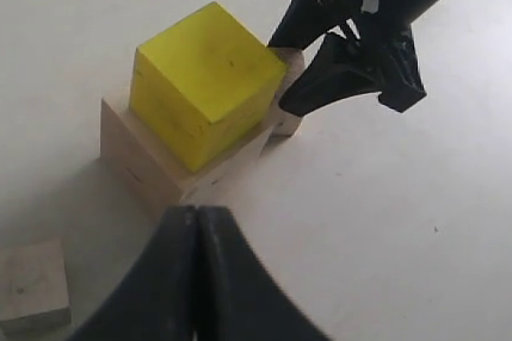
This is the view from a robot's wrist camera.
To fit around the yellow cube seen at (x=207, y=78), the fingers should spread 8.1 cm.
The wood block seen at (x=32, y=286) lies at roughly 33.6 cm from the camera.
